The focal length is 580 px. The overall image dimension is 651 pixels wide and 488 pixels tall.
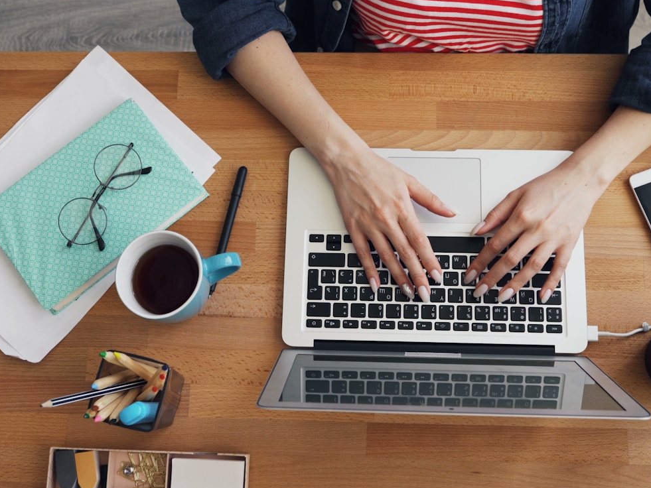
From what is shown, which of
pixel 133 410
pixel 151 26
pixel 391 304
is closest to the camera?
pixel 133 410

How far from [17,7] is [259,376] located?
159 cm

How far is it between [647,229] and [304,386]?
531mm

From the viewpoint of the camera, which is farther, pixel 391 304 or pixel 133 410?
pixel 391 304

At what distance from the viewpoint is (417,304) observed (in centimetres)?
79

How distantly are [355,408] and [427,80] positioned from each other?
1.66 ft

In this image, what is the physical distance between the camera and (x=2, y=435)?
79cm

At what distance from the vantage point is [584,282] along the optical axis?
31.8 inches

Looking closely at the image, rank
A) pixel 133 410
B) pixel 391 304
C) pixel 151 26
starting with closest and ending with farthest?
pixel 133 410 < pixel 391 304 < pixel 151 26

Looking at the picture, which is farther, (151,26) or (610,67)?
(151,26)

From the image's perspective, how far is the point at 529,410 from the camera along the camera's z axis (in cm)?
66

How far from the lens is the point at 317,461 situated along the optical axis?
0.77 m

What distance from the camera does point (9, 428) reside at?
2.60 ft

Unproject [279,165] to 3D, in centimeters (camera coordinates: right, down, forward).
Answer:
(-7, -12, 87)

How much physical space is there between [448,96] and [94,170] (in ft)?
1.76

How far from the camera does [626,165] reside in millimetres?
833

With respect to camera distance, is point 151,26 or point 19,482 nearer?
point 19,482

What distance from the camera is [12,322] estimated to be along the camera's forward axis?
0.81 meters

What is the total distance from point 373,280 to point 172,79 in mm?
445

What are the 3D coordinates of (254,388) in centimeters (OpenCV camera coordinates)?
(-10, 20, 79)

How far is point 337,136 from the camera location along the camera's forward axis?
2.74 feet

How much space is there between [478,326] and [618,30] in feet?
1.87

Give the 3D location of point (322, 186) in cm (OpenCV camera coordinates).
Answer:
(0, -8, 85)
